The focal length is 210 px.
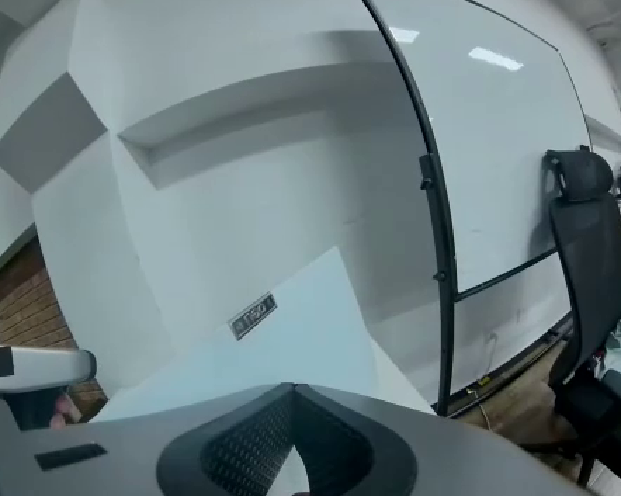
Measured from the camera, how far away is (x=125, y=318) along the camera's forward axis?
17.47 inches

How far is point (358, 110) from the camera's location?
2.206 ft

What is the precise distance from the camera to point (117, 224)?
42.8 cm

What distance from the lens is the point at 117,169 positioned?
42.7 cm

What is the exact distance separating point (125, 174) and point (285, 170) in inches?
18.30

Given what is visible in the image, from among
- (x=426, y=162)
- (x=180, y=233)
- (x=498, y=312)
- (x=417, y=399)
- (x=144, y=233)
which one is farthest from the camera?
(x=498, y=312)

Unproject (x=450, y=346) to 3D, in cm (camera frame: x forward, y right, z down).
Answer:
(43.9, 35.0, 23.2)

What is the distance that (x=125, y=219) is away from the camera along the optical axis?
1.414 feet

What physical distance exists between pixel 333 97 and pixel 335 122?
9.5 cm

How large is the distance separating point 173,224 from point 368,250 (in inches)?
25.69

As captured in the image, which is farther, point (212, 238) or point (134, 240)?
point (212, 238)

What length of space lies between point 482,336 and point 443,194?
876 millimetres

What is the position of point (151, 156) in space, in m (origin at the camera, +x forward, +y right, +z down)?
(0.593, -0.524, -0.322)

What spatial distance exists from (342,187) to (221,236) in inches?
16.38

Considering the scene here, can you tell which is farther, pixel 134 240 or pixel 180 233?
pixel 180 233

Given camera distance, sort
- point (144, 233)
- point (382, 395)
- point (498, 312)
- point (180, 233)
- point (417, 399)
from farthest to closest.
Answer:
1. point (498, 312)
2. point (180, 233)
3. point (144, 233)
4. point (382, 395)
5. point (417, 399)

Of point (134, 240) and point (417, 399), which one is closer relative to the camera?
point (417, 399)

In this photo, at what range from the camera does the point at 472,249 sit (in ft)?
1.40

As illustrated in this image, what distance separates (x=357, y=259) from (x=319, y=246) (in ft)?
0.45

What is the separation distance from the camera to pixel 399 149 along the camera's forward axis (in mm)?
701

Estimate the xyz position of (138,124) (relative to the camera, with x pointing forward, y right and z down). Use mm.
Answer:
(448, -456, -353)

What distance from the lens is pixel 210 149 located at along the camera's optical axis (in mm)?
621

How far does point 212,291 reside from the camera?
2.139 feet
